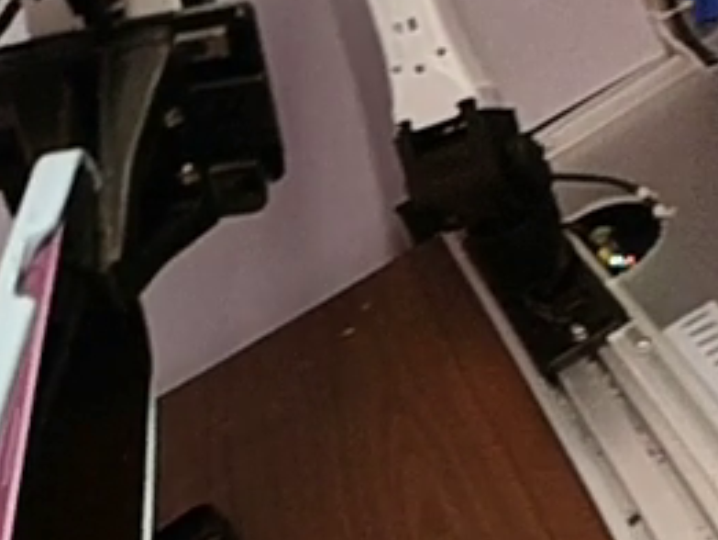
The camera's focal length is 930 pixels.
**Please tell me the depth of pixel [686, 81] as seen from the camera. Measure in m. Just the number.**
0.788

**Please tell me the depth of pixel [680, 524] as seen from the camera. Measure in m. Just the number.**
0.449

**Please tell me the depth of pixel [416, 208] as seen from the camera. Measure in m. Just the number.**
0.606

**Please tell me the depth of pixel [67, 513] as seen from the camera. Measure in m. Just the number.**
0.161

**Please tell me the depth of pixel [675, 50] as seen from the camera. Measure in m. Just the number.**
0.819

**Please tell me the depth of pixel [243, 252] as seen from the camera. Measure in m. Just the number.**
0.821

